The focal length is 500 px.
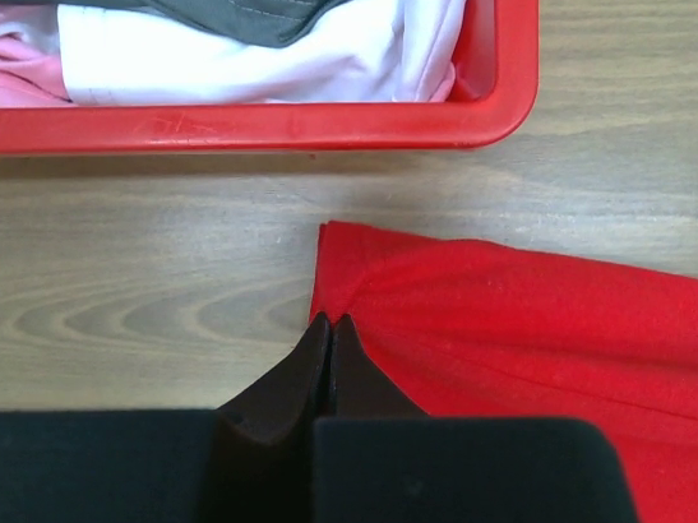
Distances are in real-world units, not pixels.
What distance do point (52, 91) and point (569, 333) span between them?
244 millimetres

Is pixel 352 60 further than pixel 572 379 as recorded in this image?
No

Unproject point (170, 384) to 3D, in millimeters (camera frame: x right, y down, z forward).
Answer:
(-85, 59, 238)

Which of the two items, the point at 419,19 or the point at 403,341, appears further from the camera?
the point at 403,341

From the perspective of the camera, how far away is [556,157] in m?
0.232

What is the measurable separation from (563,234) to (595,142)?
4.5cm

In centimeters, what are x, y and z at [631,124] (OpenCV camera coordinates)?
(13.2, -6.4, 23.1)

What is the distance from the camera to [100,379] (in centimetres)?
23.8

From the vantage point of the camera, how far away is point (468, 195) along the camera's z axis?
23.3 cm

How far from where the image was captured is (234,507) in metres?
0.044

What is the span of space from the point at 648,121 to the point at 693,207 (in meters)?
0.046

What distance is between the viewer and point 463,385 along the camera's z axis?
22.6 centimetres

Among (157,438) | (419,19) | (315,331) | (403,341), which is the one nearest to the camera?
(157,438)

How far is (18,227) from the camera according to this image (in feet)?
0.767

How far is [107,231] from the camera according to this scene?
234 millimetres

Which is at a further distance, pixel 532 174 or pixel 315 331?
pixel 532 174

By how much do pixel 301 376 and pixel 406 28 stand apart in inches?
5.51

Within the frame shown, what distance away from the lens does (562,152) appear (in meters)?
0.232

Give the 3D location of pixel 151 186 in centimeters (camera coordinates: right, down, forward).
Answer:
(-9.2, -3.5, 23.3)

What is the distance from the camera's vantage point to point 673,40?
22.9cm

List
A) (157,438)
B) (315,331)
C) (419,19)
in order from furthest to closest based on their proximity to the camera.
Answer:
(419,19) → (315,331) → (157,438)

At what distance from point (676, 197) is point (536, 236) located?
0.070m

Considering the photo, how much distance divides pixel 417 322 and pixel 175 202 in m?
0.124
